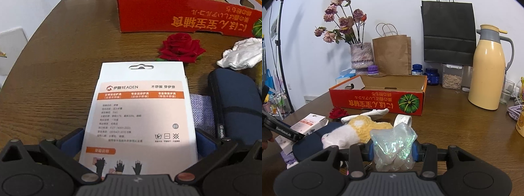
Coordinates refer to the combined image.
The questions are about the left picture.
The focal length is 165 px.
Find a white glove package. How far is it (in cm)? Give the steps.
Pixel: (139, 111)
Opposite edges: (88, 118), (193, 120)
Apparent span = √((193 - 88)² + (120 - 118)²) = 105 px
True span ≈ 9.1 cm
Distance = focal length × true span / apparent span = 165 × 9.1 / 105 = 14.3 cm
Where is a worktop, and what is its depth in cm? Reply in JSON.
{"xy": [62, 52], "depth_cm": 24.2}
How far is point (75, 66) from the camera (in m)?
0.220
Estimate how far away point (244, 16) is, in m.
0.230
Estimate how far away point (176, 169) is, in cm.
10.4
